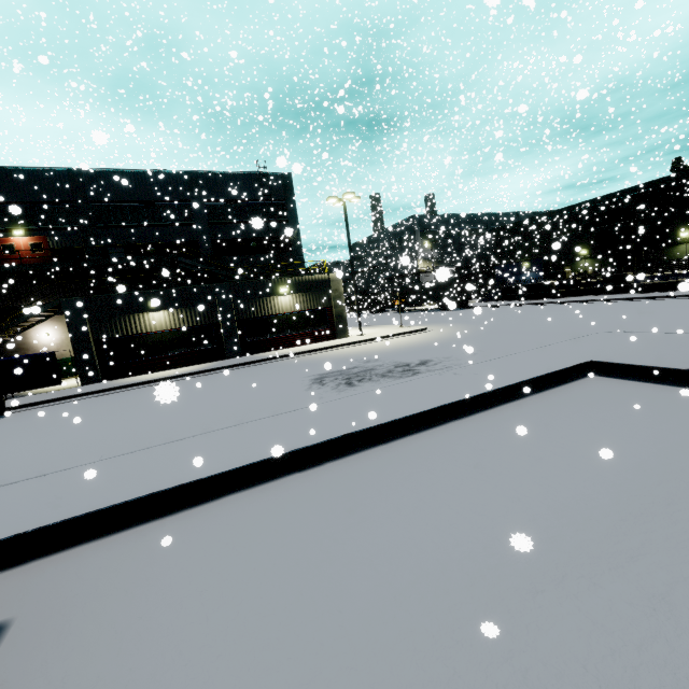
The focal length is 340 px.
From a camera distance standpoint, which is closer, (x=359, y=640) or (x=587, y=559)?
(x=359, y=640)

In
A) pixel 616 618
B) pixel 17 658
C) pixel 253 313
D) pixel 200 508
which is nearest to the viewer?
pixel 616 618

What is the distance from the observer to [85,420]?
12516 millimetres

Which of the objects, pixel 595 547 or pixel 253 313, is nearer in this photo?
pixel 595 547

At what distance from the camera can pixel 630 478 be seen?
5.20 m

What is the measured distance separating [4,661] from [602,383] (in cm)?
1243

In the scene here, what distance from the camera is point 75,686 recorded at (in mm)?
3209

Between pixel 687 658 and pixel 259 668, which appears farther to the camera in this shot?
pixel 259 668

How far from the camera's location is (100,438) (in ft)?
33.0

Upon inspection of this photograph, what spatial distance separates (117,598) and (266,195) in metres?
31.4

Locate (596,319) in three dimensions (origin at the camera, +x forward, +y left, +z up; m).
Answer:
(19.95, -14.62, 1.47)

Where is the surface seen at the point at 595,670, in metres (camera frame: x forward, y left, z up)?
(2.65, -1.94, -2.51)

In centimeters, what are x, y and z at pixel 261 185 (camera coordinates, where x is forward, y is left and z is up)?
(3081, 746, 1420)

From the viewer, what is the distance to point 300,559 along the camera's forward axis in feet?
14.6

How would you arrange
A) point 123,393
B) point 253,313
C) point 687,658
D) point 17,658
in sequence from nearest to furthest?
point 687,658, point 17,658, point 123,393, point 253,313

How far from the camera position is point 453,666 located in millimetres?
2928

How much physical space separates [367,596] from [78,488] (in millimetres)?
5774

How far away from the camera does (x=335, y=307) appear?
84.0 feet

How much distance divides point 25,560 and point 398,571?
5622 mm

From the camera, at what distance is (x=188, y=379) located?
1762cm

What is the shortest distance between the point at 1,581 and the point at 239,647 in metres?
4.02

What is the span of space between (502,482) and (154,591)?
201 inches

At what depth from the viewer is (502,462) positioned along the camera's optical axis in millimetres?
6145
